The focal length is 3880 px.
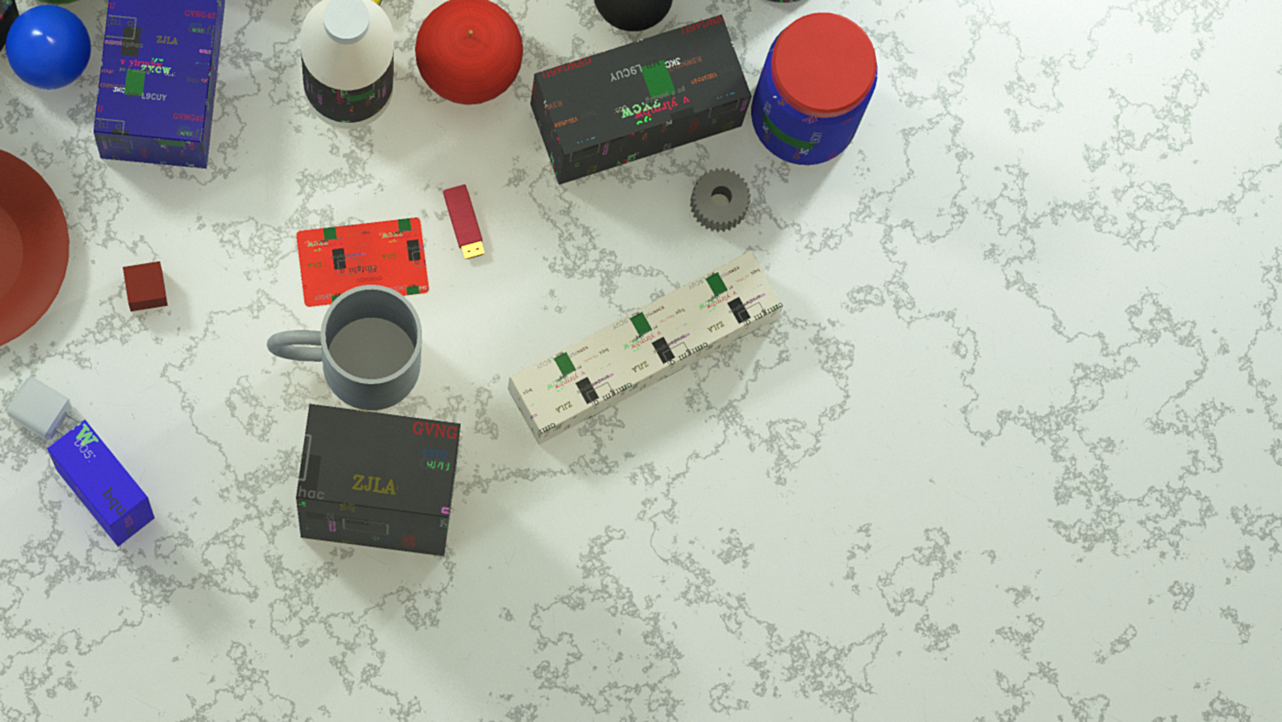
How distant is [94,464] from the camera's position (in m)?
2.541

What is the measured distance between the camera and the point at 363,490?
247.5 centimetres

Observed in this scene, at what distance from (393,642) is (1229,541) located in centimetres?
57.6

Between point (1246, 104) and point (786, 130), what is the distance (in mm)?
344

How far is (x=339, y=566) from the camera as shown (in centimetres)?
261.9

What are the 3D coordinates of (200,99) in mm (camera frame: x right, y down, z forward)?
(-296, -176, 2610)

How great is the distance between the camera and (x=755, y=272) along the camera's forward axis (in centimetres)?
264.0

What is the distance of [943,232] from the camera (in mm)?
2696

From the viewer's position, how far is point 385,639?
261.1cm

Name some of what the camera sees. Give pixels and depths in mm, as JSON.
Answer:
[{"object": "box", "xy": [376, 479], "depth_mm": 2477}, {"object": "jar", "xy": [814, 88], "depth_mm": 2577}]

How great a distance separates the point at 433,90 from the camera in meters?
2.661

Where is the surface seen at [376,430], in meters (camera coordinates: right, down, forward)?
(-0.169, 0.044, 2.484)

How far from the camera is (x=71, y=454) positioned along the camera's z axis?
2.541m

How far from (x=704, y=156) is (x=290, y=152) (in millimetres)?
287

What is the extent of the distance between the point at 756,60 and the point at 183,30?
401 millimetres
